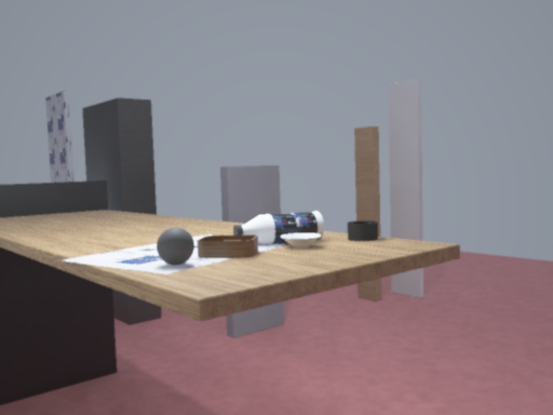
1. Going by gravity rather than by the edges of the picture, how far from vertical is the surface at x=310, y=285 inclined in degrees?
Roughly 0°.
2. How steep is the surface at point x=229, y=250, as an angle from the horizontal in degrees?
Roughly 90°.
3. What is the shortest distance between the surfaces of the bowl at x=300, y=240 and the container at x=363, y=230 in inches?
Roughly 3.6 in.
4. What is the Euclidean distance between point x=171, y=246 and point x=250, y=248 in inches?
Roughly 6.3 in.
